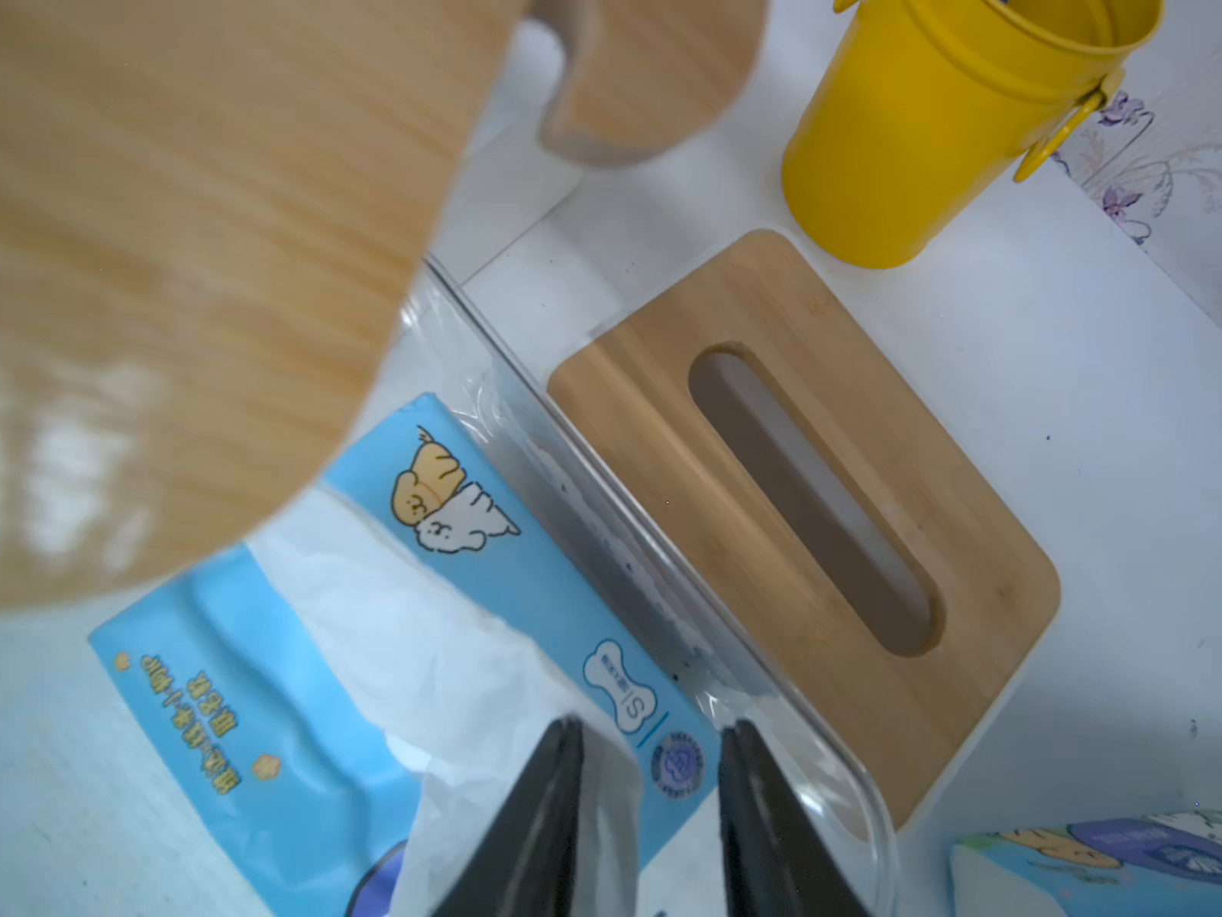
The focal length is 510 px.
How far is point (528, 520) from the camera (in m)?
0.146
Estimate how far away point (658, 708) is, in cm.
14.1
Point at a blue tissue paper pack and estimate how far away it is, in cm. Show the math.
Location: (411, 472)
Edges: (373, 429), (692, 812)
Size in the image = √((692 − 373)² + (812 − 429)²) = 498 px
Physical size ≈ 13.0 cm
Distance = focal length × physical size / size in the image = 510 × 13.0 / 498 = 13.3 cm
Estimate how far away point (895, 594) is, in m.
0.176
